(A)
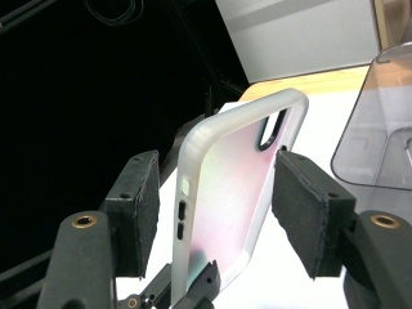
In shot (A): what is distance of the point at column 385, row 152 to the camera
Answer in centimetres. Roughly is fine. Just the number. 31
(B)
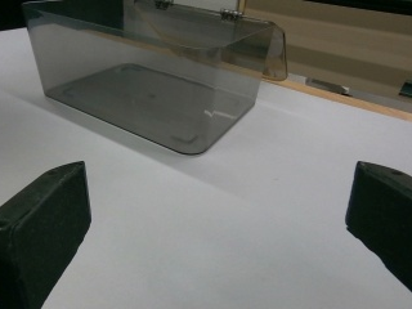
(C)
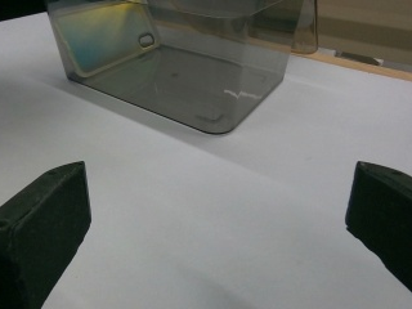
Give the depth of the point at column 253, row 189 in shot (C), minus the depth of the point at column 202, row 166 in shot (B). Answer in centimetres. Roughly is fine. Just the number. -5
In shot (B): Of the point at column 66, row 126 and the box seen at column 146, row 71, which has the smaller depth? box seen at column 146, row 71
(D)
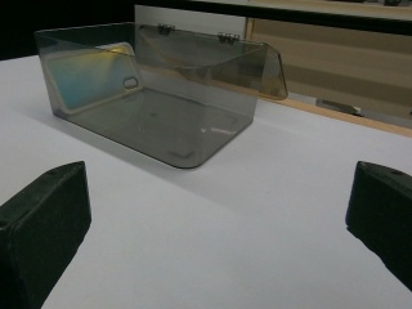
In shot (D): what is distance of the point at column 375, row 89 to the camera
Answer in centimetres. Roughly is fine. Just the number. 128
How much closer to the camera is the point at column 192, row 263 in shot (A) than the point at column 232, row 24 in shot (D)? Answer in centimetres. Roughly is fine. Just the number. 130
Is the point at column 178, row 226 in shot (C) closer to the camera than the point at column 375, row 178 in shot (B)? No
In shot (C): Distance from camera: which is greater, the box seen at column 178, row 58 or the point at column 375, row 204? box seen at column 178, row 58
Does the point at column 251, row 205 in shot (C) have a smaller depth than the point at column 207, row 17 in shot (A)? Yes
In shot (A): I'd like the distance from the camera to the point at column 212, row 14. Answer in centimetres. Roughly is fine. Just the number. 130
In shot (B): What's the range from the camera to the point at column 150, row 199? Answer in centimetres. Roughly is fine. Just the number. 21
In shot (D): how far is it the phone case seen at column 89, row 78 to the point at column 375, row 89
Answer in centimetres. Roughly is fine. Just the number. 134
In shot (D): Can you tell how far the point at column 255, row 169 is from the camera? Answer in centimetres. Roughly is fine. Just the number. 28
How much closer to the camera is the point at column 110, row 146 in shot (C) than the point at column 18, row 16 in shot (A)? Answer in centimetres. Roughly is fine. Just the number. 68
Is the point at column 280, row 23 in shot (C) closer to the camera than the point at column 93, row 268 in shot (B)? No
